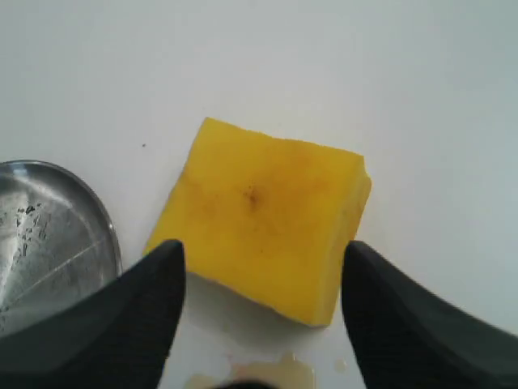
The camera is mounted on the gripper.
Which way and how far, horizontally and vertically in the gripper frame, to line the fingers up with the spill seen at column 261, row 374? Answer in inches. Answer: 0.1 inches right; 5.7 inches down
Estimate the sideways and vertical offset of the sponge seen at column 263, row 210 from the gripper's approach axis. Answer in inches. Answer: 0.1 inches right; 1.2 inches down
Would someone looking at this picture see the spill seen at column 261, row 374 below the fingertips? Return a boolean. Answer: true
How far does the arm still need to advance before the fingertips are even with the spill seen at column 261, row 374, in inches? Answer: 4.2 inches
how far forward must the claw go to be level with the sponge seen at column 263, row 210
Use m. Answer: 0.122 metres
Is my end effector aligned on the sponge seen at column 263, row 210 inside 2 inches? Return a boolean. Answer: true
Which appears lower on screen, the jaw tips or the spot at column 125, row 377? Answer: the spot at column 125, row 377
